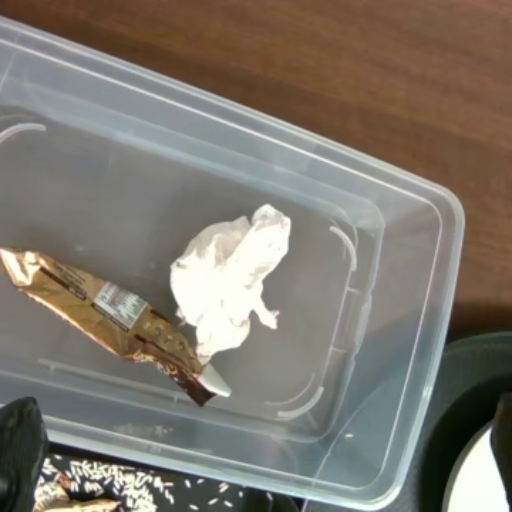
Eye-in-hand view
Query: Still short of the gold-brown wrapper near (105, 310) after the jaws advance 8 cm straight ahead?
Result: yes
Query: What lateral correction lines the TCP up with the gold-brown wrapper near (105, 310) (centimetres)?
Result: left by 10.7 cm
